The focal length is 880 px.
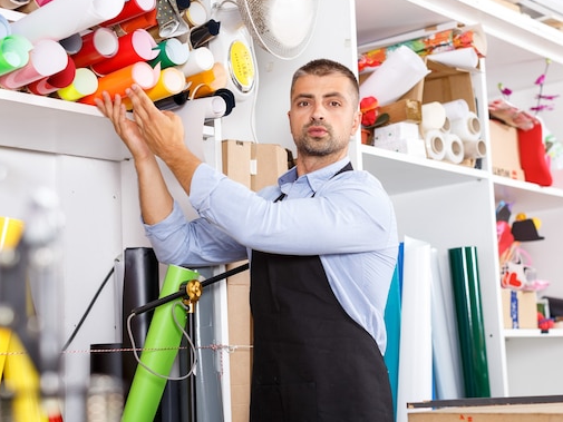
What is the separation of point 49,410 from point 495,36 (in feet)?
8.61

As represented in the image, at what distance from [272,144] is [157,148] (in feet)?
1.76

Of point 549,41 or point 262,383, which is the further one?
point 549,41

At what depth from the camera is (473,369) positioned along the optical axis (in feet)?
9.25

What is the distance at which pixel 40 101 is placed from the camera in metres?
1.83

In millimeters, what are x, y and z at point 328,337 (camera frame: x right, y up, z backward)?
(105, -284, -1954)

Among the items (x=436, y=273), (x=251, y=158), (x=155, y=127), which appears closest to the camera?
(x=155, y=127)

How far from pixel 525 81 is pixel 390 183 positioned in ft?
3.28

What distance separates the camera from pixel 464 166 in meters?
2.93

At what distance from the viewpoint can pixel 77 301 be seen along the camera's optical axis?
2339 mm

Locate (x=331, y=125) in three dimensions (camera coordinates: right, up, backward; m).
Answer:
(0.12, 0.21, -2.15)

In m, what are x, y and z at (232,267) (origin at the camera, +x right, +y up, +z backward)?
(-0.12, -0.14, -2.21)

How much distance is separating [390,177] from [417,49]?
1.43ft

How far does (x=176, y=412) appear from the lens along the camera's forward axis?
2.03 meters

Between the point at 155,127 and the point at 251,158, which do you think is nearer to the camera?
the point at 155,127

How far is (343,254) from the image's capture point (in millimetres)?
2008

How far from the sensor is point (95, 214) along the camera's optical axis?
2.40 meters

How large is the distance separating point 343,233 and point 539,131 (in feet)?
5.59

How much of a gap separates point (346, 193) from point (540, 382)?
1.96 meters

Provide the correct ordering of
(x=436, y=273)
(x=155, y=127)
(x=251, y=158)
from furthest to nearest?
(x=436, y=273), (x=251, y=158), (x=155, y=127)

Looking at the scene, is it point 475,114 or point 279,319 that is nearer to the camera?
point 279,319

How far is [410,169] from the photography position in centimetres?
279

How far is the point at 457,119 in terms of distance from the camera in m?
2.93
